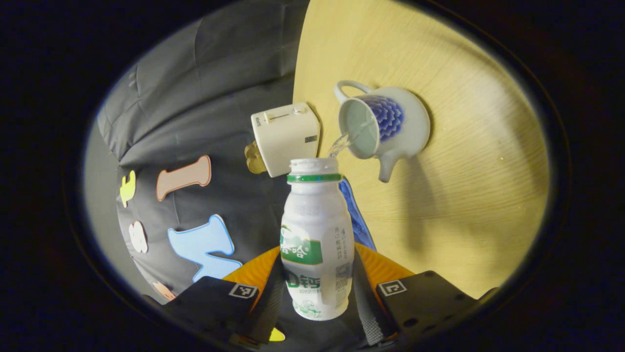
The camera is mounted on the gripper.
Q: In three-dimensional space, how far apart are the white plastic bottle near column 315, row 230 and the lid near column 313, row 169? Answer in centimetres. Just the number.
A: 4.3
Q: The lid, length end to end? Answer in centimetres. Just the number.
A: 3.0
Q: Work out how far the white plastic bottle is from the camera's viewpoint. Answer in centimetres. Just the number.
A: 9.1
Q: Depth of the lid from the viewer? Answer in centimetres. Just the number.
A: 9.8
